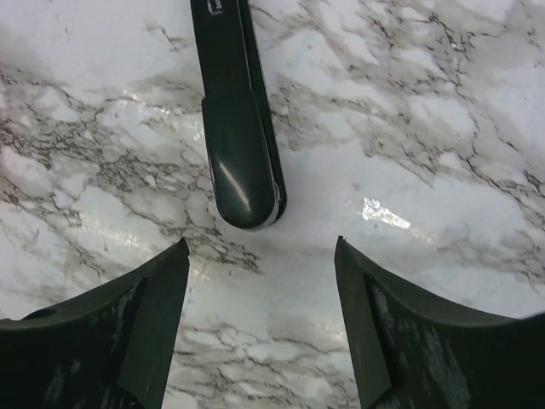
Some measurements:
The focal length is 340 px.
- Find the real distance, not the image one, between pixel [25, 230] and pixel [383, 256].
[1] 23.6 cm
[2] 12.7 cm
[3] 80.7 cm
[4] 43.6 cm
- [1] 23.6 cm
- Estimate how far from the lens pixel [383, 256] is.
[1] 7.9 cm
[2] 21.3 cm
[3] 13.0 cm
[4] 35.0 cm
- [2] 21.3 cm
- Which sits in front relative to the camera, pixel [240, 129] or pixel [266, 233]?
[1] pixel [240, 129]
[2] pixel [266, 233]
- [1] pixel [240, 129]
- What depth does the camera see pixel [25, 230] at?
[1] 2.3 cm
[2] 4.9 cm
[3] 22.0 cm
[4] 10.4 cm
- [3] 22.0 cm
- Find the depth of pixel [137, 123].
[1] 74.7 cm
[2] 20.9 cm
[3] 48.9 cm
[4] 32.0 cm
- [2] 20.9 cm
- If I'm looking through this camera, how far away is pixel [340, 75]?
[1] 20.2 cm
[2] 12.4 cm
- [1] 20.2 cm
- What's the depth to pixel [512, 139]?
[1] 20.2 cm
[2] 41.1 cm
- [1] 20.2 cm
